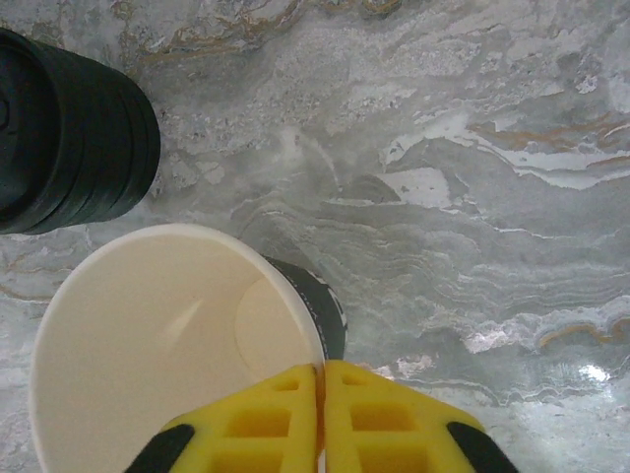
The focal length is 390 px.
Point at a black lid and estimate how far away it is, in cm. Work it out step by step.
Pixel: (30, 113)
Endpoints: (29, 57), (29, 202)
Span in pixels = 202 − 57 = 145 px
Actual span ≈ 6.0 cm
Distance from the camera = focal length × actual span ÷ span in pixels = 390 × 6.0 ÷ 145 = 16.1 cm
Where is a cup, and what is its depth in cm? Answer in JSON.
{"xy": [175, 317], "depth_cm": 14.9}
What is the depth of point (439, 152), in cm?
19.0
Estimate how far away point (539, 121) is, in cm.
18.1
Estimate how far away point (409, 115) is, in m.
0.19
